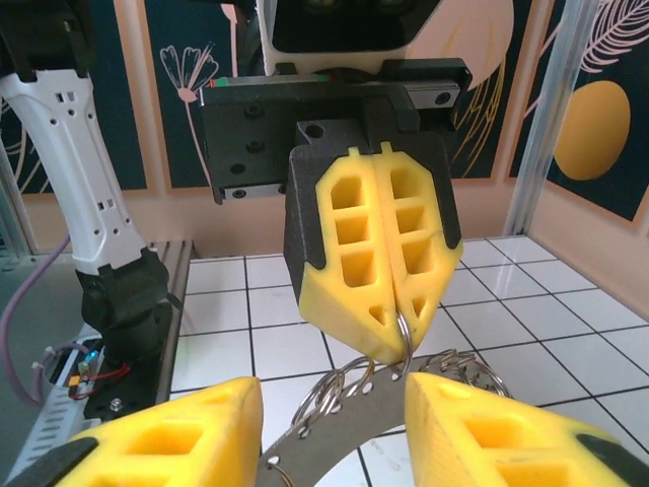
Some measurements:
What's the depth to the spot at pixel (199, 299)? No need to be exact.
63 centimetres

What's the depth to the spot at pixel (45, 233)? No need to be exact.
73 centimetres

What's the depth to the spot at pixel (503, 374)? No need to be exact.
51 centimetres

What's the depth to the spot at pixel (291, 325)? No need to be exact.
58 centimetres

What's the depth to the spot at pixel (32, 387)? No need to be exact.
46 centimetres

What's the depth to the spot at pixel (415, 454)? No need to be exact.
9 centimetres

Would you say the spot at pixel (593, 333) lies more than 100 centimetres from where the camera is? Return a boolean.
False

